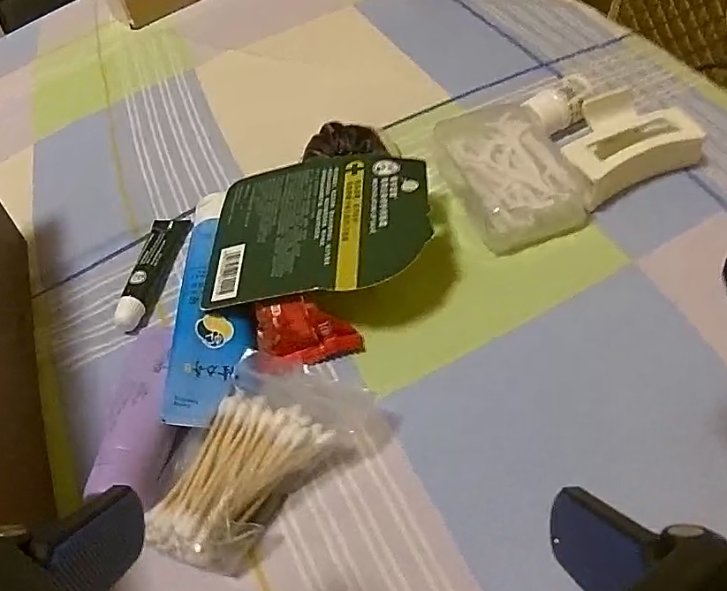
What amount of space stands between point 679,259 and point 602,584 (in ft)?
0.774

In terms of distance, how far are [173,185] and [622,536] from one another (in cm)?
33.6

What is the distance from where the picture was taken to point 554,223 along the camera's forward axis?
0.313 metres

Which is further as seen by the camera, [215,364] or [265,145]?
[265,145]

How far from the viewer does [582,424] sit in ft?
0.836

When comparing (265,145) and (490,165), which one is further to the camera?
(265,145)

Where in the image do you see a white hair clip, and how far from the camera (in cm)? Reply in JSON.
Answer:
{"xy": [632, 151], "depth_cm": 31.9}

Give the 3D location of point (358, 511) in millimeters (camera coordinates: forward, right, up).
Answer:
(242, -2, -82)

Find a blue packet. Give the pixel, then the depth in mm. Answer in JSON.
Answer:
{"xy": [203, 345], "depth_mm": 284}

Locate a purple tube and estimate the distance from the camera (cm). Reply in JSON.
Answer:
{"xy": [124, 425], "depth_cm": 26.2}

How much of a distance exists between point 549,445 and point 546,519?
3.1cm

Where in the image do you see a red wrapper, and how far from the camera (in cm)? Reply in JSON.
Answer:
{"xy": [300, 328], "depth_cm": 28.8}

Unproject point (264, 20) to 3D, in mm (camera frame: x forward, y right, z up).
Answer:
(497, -79, 222)

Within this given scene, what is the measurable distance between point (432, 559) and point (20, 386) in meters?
0.197

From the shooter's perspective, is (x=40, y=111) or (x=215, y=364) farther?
(x=40, y=111)

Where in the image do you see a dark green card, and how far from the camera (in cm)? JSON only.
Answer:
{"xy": [318, 231], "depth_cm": 29.9}

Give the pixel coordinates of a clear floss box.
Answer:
(509,186)

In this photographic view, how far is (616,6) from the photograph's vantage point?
90.2 cm

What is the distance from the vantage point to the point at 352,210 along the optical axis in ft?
0.991

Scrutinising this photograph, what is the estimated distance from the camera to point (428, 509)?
0.240 metres

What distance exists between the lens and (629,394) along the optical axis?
26.1cm

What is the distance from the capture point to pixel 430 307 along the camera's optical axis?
0.300 metres

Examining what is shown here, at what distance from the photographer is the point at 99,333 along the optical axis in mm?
315
